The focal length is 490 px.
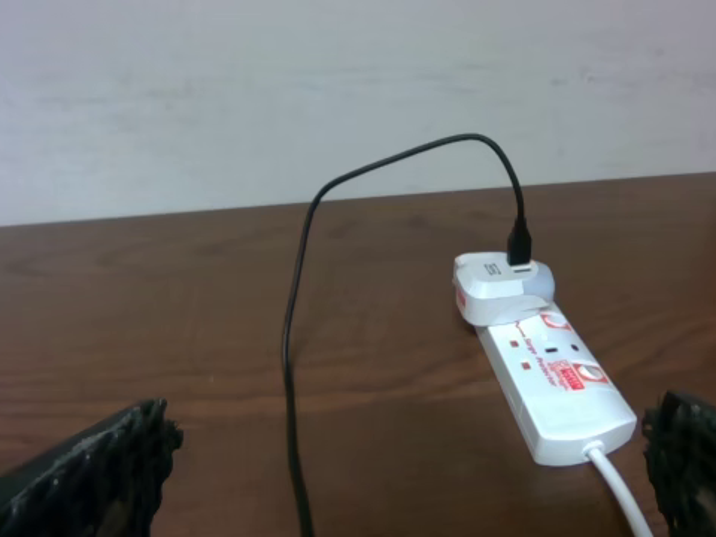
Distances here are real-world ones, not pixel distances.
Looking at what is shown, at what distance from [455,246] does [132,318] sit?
308 mm

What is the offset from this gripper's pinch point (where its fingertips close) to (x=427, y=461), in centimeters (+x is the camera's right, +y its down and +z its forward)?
(3.3, 7.8, 18.5)

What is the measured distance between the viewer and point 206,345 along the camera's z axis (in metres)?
0.396

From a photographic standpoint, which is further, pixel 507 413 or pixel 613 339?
pixel 613 339

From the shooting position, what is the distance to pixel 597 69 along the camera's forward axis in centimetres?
55.9

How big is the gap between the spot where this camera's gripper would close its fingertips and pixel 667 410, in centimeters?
5.1

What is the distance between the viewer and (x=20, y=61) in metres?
0.530

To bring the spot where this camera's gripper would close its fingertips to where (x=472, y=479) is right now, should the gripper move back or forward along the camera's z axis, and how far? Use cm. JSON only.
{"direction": "forward", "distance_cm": 17.2}

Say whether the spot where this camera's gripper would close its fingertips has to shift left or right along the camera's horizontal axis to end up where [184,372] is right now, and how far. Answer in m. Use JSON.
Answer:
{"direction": "left", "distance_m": 0.136}

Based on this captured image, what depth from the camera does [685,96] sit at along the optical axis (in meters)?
0.581

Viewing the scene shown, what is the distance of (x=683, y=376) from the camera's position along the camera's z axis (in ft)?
1.026

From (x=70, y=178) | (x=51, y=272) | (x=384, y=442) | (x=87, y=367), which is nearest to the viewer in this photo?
(x=384, y=442)

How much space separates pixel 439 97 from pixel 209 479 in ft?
1.528

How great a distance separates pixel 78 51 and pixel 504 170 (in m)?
0.502

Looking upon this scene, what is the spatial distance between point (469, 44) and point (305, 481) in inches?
19.03

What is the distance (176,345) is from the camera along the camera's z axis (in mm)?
398

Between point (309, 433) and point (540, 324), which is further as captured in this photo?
point (540, 324)

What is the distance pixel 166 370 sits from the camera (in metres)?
0.374

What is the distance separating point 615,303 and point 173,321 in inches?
14.74

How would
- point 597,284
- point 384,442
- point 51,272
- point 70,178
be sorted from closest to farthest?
1. point 384,442
2. point 597,284
3. point 51,272
4. point 70,178

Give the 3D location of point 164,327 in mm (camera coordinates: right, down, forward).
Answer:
(-161, 49, 421)

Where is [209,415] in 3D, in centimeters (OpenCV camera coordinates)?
(-9.8, 9.8, 33.1)

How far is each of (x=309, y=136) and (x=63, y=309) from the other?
31.0 cm

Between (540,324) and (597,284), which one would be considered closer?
(540,324)

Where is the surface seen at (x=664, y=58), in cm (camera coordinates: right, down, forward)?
(37.5, -25.7, 55.6)

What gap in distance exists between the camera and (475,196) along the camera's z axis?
601 millimetres

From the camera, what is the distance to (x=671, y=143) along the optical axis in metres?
0.613
